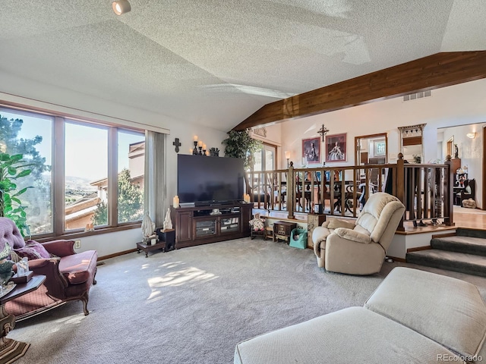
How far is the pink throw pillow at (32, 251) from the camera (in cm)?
218.4
